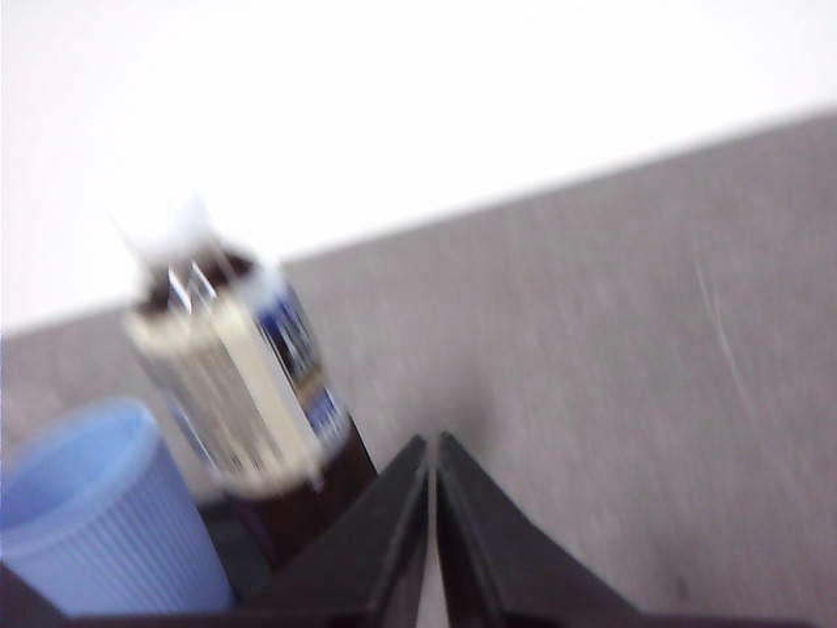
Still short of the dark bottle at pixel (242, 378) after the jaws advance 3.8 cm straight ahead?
yes
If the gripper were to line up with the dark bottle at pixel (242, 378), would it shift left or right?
left
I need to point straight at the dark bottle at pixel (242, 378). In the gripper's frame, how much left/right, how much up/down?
6.8 cm to the left and 2.8 cm down
